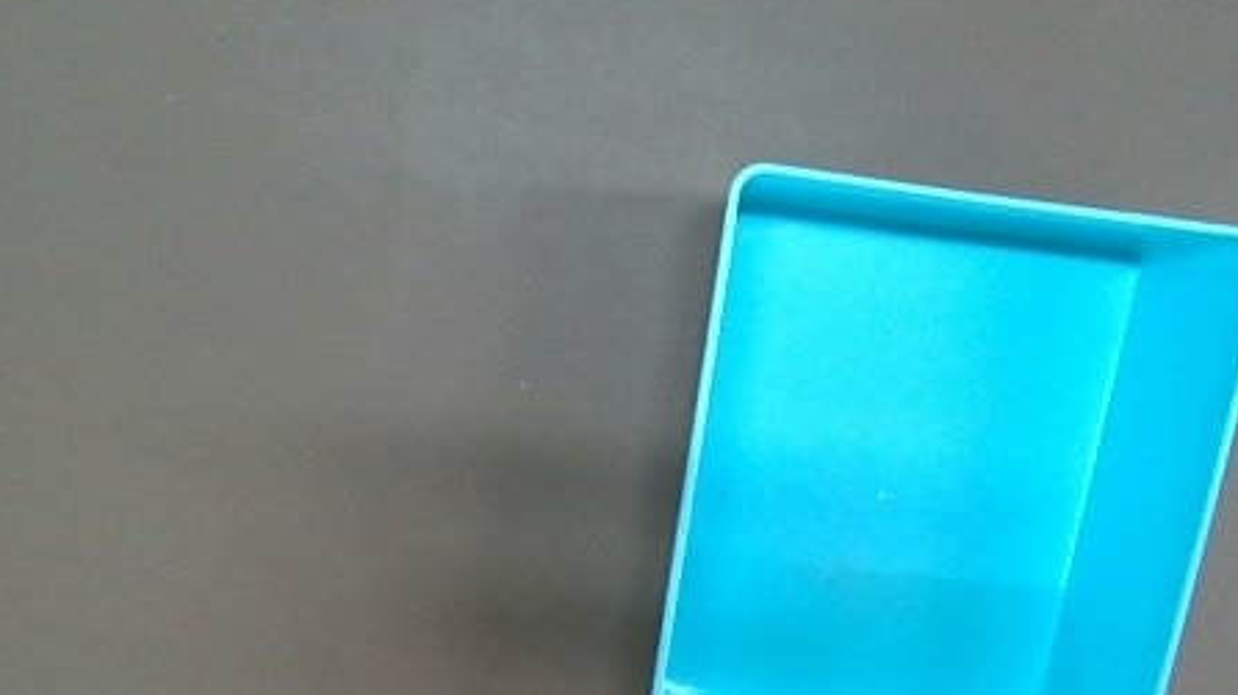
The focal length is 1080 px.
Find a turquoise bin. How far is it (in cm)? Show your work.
Pixel: (973, 397)
Opposite edges: (686, 488), (1198, 566)
Size in the image = √((1198 - 686)² + (566 - 488)²) = 518 px
Actual size ≈ 25.2 cm
Distance from the camera = focal length × actual size / size in the image = 1080 × 25.2 / 518 = 52.5 cm
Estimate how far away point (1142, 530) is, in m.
0.534
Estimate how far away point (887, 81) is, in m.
0.546
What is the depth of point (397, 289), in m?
0.575
